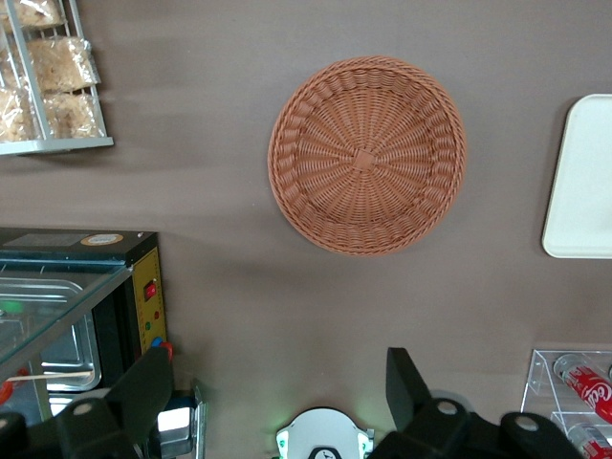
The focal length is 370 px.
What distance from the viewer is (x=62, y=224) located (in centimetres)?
64.8

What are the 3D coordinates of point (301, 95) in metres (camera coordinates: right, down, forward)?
(-0.010, -0.199, 0.527)

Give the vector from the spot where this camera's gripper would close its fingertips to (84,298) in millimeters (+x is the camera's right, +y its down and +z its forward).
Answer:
(-264, 27, 291)

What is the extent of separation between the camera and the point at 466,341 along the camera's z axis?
69.9cm

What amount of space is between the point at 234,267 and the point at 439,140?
0.40m

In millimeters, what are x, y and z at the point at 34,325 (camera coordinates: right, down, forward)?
(-294, 98, 395)

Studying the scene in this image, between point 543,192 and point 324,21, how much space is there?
44.9cm

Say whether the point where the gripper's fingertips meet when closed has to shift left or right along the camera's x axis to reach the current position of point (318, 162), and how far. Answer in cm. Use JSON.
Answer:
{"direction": "right", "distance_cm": 2.9}

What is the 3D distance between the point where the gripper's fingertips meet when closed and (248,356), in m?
0.59

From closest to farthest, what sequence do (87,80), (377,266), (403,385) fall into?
(403,385) < (87,80) < (377,266)

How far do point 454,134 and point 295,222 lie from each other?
0.27m

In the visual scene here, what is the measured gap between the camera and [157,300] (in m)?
0.65

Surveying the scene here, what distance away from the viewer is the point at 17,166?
2.036 ft

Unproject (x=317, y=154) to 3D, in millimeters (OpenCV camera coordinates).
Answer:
(15, -128, 593)

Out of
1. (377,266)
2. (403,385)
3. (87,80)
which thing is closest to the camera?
(403,385)

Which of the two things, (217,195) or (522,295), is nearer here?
(217,195)

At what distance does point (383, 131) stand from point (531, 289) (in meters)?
0.40

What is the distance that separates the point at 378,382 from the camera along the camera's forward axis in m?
0.73

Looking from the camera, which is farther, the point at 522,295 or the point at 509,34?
the point at 522,295

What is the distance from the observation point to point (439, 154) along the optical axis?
57.1 centimetres

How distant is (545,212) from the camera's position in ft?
2.05

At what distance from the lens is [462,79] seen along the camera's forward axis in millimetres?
568

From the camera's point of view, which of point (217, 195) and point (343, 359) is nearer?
point (217, 195)

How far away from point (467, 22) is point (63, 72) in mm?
594

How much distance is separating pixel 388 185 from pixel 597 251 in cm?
38.8

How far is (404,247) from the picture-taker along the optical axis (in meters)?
0.58

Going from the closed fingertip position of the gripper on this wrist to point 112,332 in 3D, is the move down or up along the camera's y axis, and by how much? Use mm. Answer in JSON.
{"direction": "down", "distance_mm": 96}
